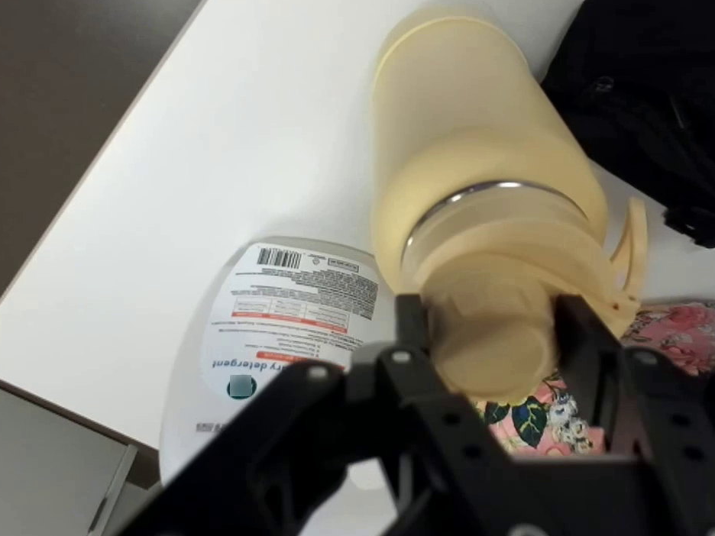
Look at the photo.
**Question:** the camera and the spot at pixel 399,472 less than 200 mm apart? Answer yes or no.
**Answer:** yes

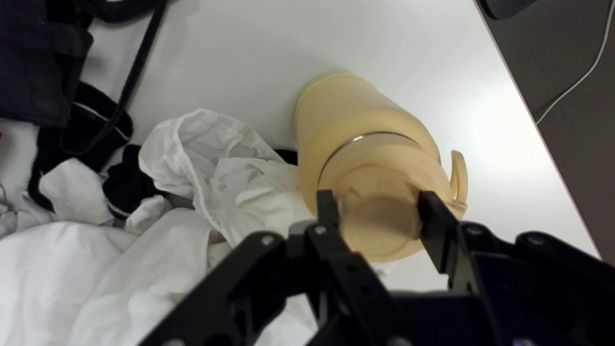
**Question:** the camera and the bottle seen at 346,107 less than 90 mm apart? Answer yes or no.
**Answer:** no

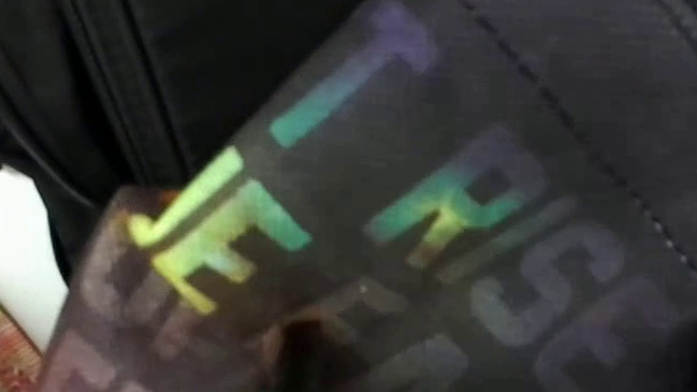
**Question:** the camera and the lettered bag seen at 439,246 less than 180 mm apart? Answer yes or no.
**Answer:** yes

